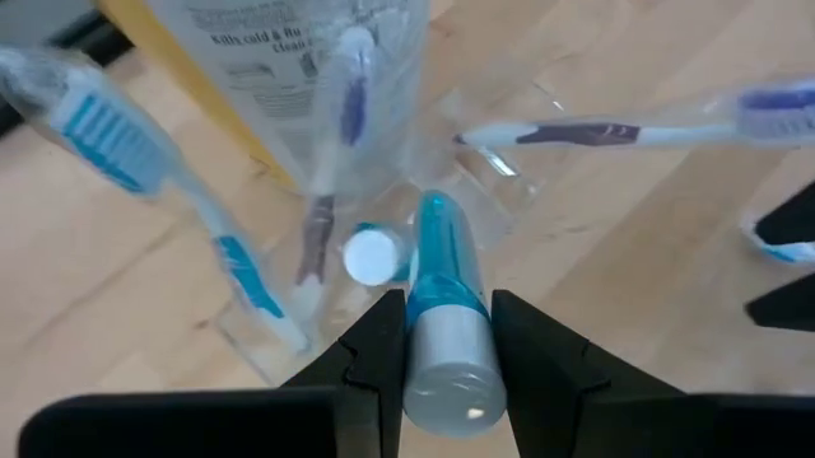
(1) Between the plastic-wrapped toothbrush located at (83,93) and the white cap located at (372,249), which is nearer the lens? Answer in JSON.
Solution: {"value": "plastic-wrapped toothbrush"}
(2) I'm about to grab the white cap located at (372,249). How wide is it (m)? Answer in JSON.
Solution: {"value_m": 0.023}
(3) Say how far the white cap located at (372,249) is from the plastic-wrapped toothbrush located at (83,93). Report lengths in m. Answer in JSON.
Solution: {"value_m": 0.104}
